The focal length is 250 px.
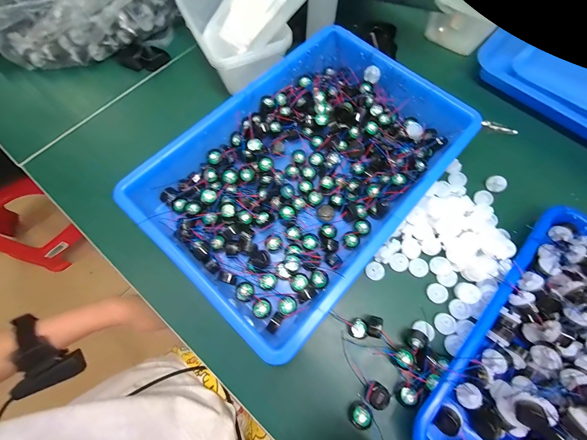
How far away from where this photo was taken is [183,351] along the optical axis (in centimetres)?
44.1

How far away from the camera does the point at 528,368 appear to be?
25.5 cm

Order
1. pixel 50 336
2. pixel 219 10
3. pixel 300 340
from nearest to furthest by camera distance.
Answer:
pixel 300 340
pixel 50 336
pixel 219 10

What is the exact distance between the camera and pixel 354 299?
0.983 feet

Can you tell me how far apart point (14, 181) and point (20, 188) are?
2.8 centimetres

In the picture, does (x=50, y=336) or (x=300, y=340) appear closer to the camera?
(x=300, y=340)

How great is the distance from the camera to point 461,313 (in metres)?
0.28

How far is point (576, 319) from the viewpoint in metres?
0.25

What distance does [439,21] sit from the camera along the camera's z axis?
1.443ft

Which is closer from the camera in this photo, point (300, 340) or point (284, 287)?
point (300, 340)

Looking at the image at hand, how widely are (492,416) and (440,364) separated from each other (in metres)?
0.05

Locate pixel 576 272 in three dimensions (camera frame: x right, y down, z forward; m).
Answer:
(0.314, 0.058, 0.282)

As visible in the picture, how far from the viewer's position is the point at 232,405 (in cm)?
39.1

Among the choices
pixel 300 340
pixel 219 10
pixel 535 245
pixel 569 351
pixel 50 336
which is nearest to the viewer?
pixel 300 340

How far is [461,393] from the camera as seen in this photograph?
24.6 cm

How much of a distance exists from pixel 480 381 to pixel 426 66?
0.49m

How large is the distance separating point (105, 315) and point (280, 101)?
391 mm

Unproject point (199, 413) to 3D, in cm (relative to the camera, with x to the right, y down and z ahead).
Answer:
(-12.4, 25.6, 33.5)

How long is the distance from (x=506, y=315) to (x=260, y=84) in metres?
0.39

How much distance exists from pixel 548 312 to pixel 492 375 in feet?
0.30

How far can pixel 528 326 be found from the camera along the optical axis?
0.27 metres

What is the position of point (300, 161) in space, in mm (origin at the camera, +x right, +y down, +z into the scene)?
(9, -78, 341)

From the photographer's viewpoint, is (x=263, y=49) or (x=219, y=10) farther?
(x=219, y=10)
